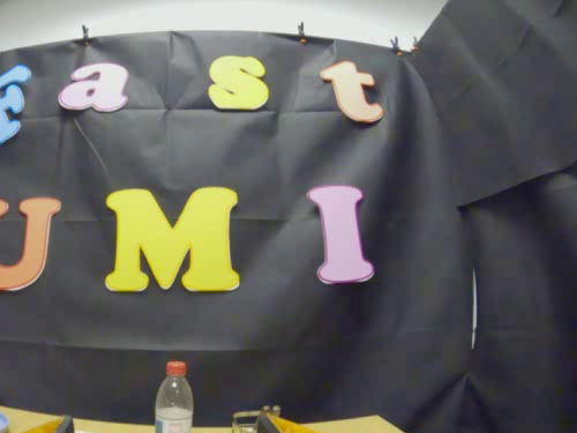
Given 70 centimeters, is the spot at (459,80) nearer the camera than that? nope
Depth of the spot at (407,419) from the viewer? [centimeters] 93.9 centimeters, roughly.
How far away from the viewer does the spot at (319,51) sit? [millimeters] It's 1249 millimeters away.
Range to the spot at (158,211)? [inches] It's roughly 37.9 inches from the lens.
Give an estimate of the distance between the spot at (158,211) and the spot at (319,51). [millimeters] It's about 891 millimeters.
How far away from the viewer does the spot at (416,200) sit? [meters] Around 1.123 meters.
